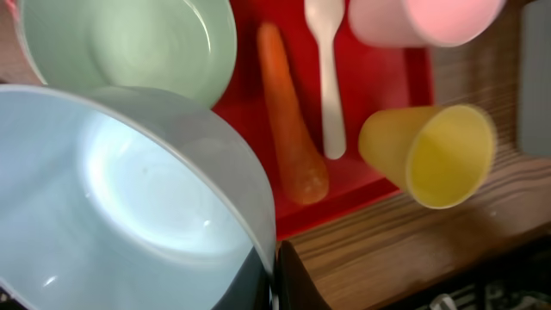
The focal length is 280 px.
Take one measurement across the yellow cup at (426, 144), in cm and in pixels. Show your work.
Real size ≈ 7.3 cm
Edge pixels: (425, 106), (430, 207)
Apparent size = √((430 - 425)² + (207 - 106)²) = 101 px
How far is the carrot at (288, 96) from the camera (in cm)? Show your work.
Real size ≈ 14.4 cm
Edge pixels: (274, 25), (309, 203)
Apparent size = √((309 - 274)² + (203 - 25)²) = 181 px
Distance = focal length · real size / apparent size = 280 · 14.4 / 181 = 22.3 cm
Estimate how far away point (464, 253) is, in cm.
35.0
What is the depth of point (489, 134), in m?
0.203
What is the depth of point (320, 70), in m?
0.242
